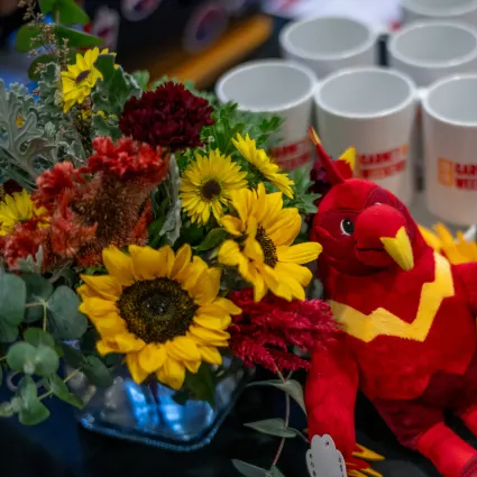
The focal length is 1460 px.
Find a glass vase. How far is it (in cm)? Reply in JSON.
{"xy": [155, 411], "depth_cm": 117.8}
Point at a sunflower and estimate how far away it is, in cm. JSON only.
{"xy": [158, 311], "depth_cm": 103.2}
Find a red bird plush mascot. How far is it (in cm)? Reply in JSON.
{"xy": [423, 347], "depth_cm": 113.5}
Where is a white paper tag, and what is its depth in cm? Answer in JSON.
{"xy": [329, 474], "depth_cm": 109.4}
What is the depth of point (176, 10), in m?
1.71
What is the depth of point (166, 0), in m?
1.70
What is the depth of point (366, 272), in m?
1.12
